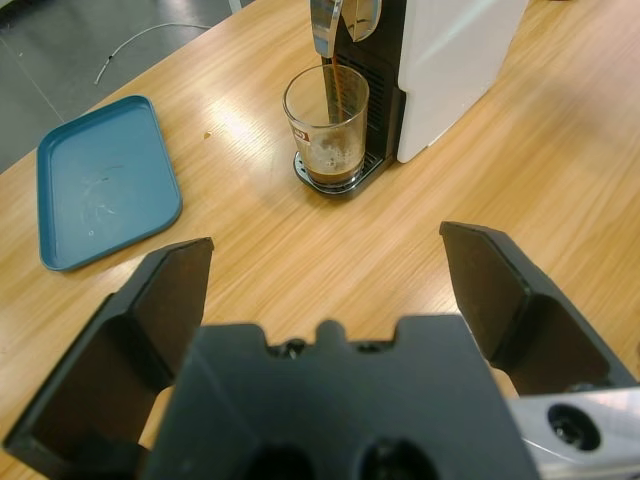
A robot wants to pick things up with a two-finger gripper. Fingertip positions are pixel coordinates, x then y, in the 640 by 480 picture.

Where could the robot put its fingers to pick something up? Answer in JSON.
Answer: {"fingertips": [[27, 201], [61, 184]]}

